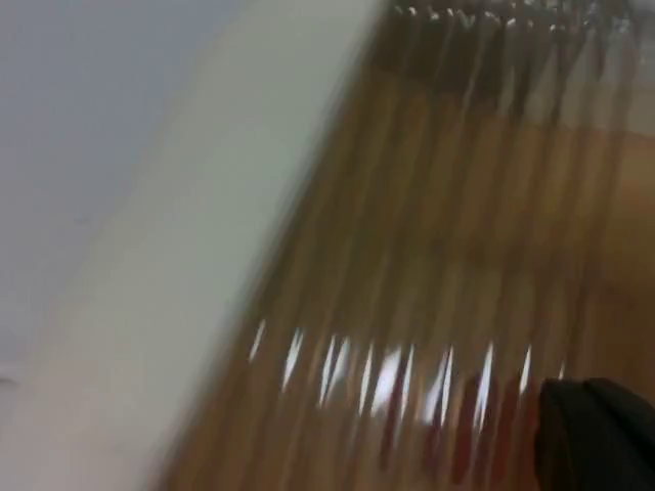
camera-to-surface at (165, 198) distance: 45.6 cm.
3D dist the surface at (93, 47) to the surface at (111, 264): 14.6 cm.
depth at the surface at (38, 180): 40.2 cm.
